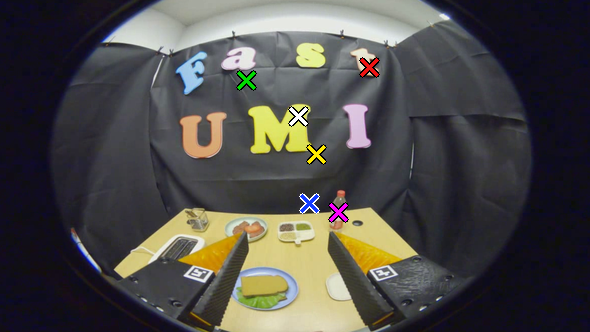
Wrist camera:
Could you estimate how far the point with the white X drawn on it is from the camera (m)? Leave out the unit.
0.897
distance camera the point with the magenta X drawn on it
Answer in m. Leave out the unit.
0.629
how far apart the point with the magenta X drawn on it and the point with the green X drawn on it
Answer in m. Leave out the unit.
0.963
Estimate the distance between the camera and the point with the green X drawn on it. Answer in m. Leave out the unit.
0.830
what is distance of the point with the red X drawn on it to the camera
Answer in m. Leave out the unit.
0.819
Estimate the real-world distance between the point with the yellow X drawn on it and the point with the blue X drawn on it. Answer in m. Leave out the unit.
0.354
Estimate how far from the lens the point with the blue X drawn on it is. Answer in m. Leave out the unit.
0.992
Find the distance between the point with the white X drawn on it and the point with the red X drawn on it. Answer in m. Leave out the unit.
0.663
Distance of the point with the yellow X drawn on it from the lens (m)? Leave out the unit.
0.943
